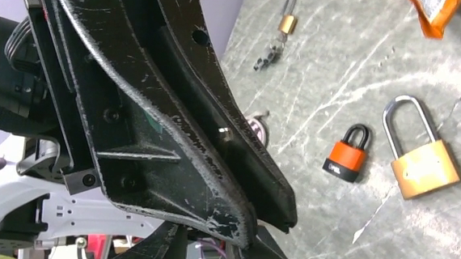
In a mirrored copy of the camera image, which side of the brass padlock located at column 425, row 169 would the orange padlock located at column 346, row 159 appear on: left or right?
right
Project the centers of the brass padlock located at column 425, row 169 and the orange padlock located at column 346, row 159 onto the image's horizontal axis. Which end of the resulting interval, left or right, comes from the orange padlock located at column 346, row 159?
left
